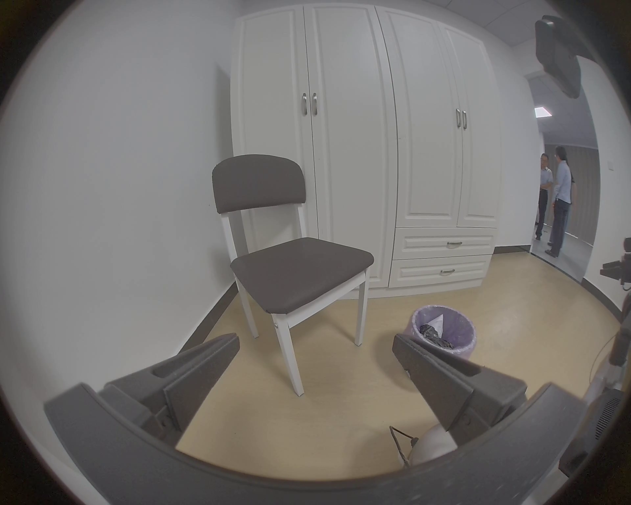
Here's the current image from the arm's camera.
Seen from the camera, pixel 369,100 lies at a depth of 0.59 meters.
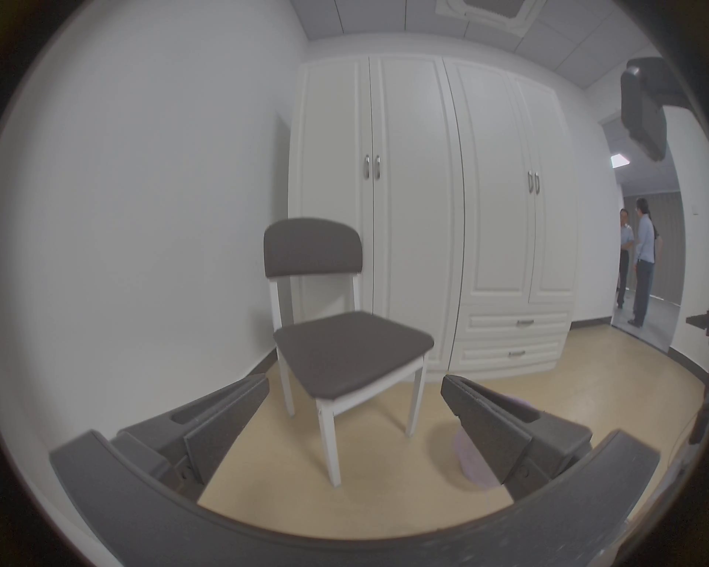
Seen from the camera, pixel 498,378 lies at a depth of 0.85 meters.
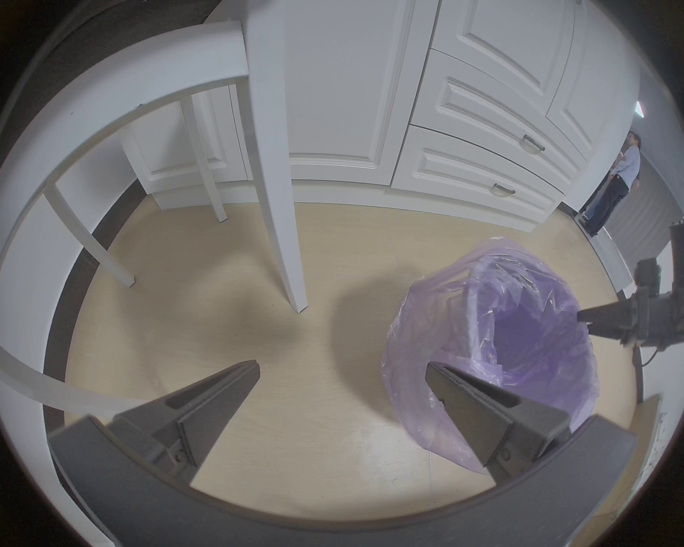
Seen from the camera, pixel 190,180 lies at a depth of 0.41 meters.
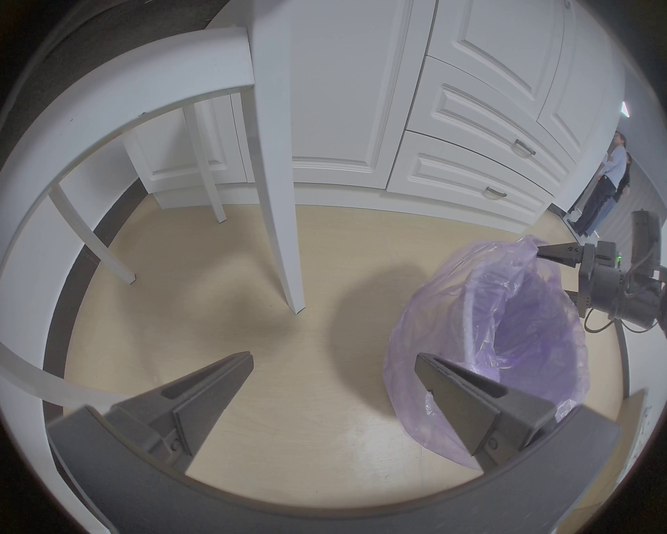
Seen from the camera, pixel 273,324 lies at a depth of 0.34 meters.
